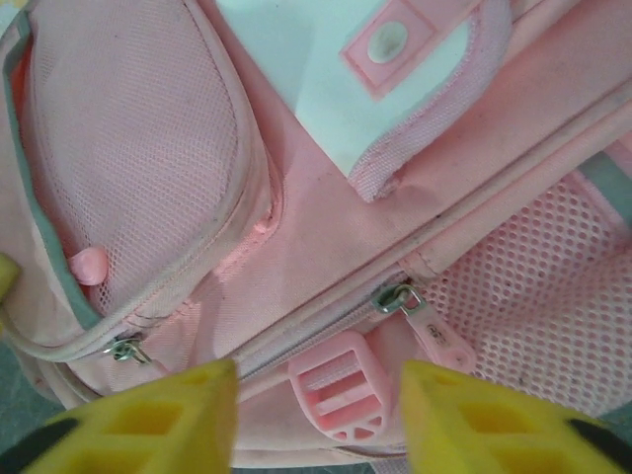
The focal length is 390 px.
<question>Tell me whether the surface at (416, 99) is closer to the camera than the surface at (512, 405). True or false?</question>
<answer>False</answer>
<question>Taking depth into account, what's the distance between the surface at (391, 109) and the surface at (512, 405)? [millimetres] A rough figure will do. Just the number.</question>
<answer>83</answer>
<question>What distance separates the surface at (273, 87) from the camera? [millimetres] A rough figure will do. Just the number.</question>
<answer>141</answer>
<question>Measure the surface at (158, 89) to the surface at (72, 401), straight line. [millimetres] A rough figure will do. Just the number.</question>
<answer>154</answer>
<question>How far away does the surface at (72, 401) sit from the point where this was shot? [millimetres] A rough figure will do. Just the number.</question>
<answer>187</answer>
